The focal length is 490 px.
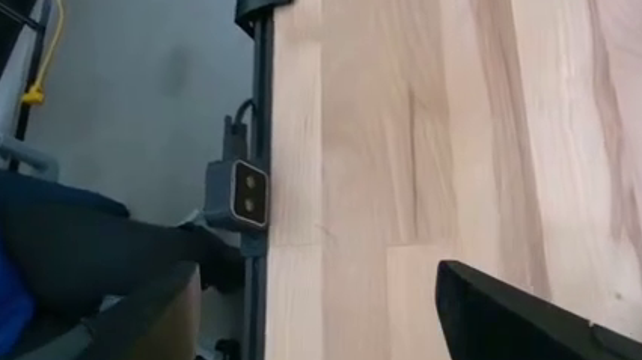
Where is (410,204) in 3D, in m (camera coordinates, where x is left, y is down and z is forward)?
(-0.059, 0.017, 0.337)

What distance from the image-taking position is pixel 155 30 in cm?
171.3

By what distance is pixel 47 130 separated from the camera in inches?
71.26

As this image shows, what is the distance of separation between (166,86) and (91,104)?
36.7 centimetres

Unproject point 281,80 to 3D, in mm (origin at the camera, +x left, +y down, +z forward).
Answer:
(35, -83, 412)

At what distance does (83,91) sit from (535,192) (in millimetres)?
1837

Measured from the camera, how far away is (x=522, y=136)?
322mm

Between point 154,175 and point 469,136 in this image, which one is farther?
point 154,175

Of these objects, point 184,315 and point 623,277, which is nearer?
point 184,315

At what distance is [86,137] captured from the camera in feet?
5.590

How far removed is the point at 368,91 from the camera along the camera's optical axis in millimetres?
375

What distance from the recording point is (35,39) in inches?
79.49

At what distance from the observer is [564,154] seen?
0.309m

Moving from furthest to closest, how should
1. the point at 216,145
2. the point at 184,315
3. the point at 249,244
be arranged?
the point at 216,145 > the point at 249,244 > the point at 184,315

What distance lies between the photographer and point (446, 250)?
318 mm

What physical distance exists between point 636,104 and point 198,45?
58.17 inches

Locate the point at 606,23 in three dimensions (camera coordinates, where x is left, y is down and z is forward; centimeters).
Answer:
(-17.4, -9.6, 32.3)

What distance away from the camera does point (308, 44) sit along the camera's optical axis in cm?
41.2

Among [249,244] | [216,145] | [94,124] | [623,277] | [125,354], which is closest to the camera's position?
[125,354]

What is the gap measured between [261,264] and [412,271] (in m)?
0.114

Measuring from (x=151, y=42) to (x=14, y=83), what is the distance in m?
0.736

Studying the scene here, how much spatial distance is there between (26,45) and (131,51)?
0.659 metres
